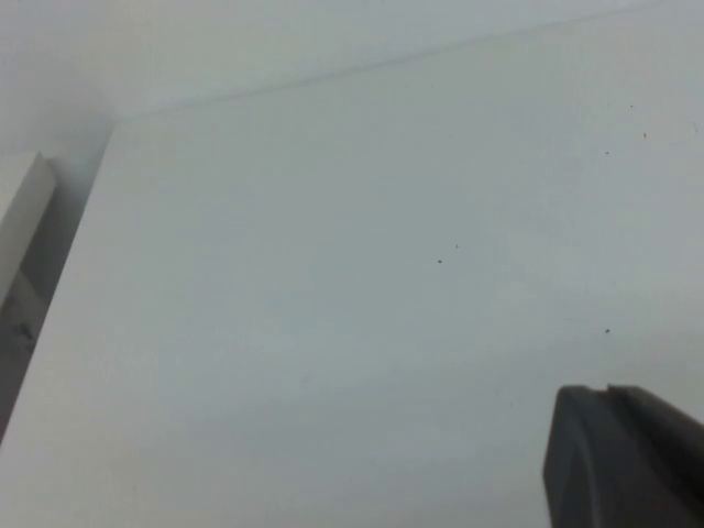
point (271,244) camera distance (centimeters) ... 39.7
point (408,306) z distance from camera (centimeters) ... 33.0
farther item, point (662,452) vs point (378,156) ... point (378,156)
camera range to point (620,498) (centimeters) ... 8.0
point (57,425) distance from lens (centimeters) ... 32.5
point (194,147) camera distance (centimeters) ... 51.6
